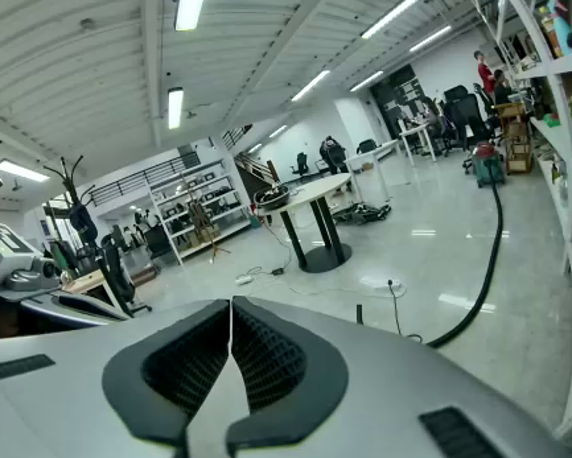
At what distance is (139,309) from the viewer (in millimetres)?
2192

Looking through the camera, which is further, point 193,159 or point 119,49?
point 193,159

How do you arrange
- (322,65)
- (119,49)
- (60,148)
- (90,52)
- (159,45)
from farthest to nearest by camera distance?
(322,65)
(60,148)
(159,45)
(119,49)
(90,52)

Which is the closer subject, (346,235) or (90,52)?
(90,52)

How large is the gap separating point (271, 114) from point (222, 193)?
252.8 cm

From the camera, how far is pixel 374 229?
240.1 cm

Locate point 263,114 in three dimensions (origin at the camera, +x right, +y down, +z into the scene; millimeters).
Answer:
(-481, -3031, 4775)

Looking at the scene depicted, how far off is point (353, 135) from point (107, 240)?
627.0 centimetres

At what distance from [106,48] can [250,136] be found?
414.9 centimetres

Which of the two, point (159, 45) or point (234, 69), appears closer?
point (159, 45)

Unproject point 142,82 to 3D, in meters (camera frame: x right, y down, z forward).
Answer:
(-1.832, -1.965, 1.769)

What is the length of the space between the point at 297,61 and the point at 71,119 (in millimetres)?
4144

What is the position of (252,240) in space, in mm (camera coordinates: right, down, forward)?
(-626, 237, 3849)

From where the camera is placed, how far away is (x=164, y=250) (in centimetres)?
397.3

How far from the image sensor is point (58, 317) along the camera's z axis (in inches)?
3.59

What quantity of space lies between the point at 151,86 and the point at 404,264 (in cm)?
333.7

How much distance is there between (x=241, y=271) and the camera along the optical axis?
2.692 metres

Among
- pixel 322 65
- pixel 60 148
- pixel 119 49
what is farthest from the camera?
pixel 322 65

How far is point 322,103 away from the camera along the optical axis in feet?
17.256

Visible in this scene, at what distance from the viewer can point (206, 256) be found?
3.896 meters

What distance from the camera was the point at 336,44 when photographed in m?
3.078

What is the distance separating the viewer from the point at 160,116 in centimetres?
264.9

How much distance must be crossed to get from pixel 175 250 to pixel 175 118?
2744 mm
